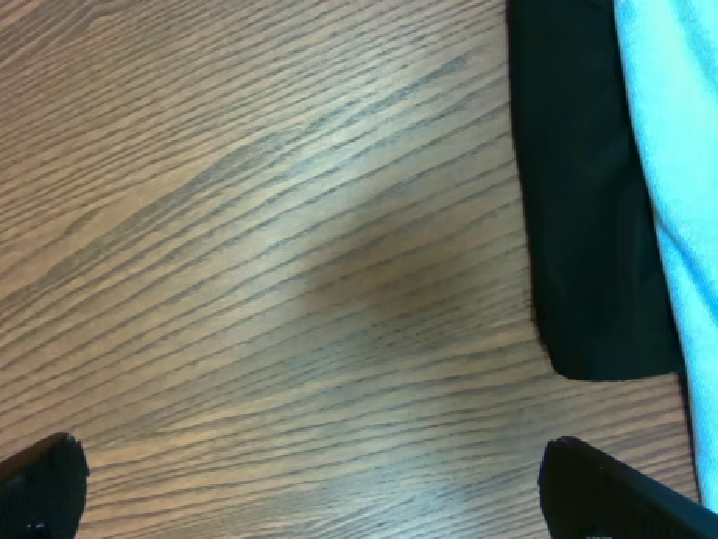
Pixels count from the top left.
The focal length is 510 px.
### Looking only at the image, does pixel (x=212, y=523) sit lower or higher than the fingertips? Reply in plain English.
Pixel (x=212, y=523) is lower in the image.

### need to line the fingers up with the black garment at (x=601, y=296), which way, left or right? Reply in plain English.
Measured against the claw, the black garment lies right.

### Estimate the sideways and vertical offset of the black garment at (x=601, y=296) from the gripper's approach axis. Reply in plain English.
The sideways and vertical offset from the gripper's axis to the black garment at (x=601, y=296) is 12.5 cm to the right and 2.7 cm down.

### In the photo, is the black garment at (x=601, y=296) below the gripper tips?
No.

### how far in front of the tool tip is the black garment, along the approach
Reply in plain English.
Ignoring sideways offset, the black garment is ahead of the fingertips along the gripper's axis by 12.4 cm.

